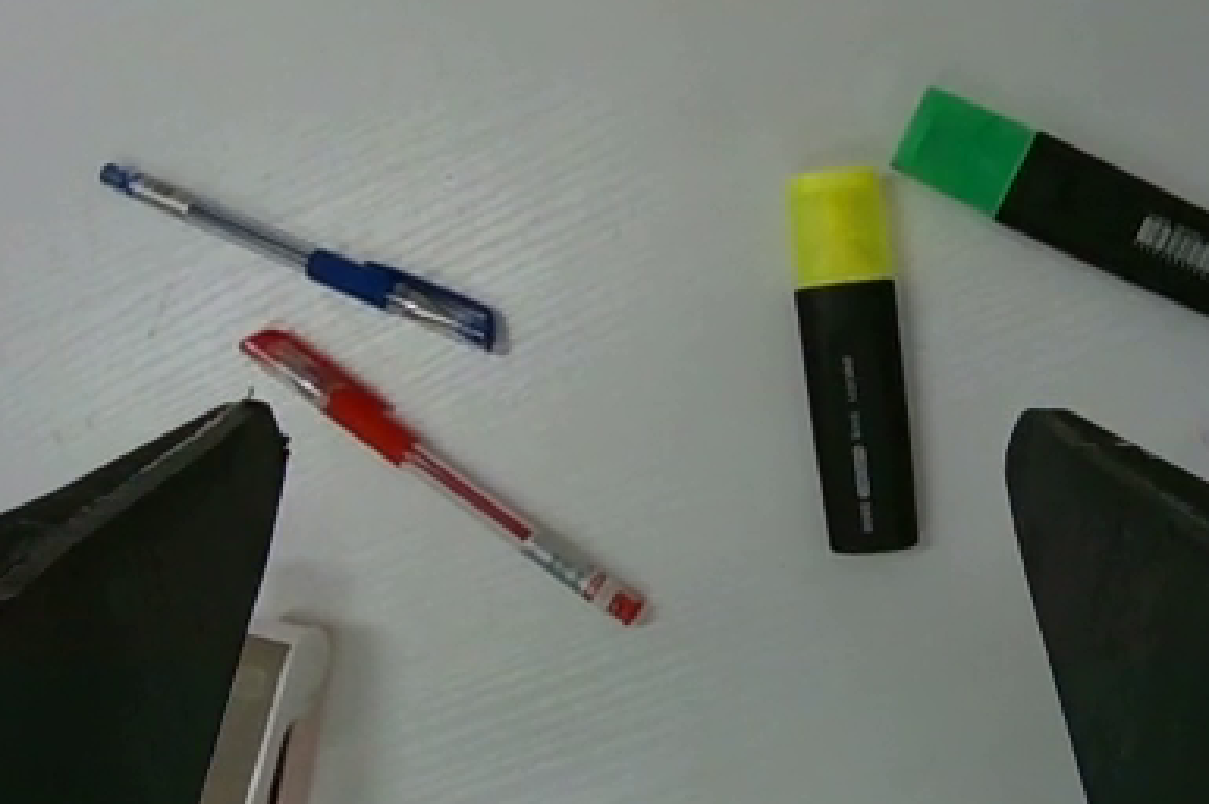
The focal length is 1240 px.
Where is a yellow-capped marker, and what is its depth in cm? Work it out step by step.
Location: (846, 296)
Opposite edges: (830, 170), (877, 550)
Size in the image = sqrt((877 - 830)**2 + (550 - 170)**2) = 383 px
Actual size ~ 10.3 cm
Depth = focal length * actual size / size in the image = 1240 * 10.3 / 383 = 33.3 cm
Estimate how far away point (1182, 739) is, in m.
0.101
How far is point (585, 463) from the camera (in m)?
0.361
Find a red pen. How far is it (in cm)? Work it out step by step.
Location: (281, 353)
Opposite edges: (258, 333), (636, 620)
Size in the image = sqrt((636 - 258)**2 + (620 - 333)**2) = 475 px
Actual size ~ 14.5 cm
Depth = focal length * actual size / size in the image = 1240 * 14.5 / 475 = 37.9 cm
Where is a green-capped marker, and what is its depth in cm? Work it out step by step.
Location: (984, 158)
Opposite edges: (1072, 253), (1113, 168)
Size in the image = sqrt((1113 - 1072)**2 + (253 - 168)**2) = 94 px
Actual size ~ 2.5 cm
Depth = focal length * actual size / size in the image = 1240 * 2.5 / 94 = 33.0 cm
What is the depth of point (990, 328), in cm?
33.9
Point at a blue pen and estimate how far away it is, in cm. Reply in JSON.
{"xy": [378, 284], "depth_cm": 37.6}
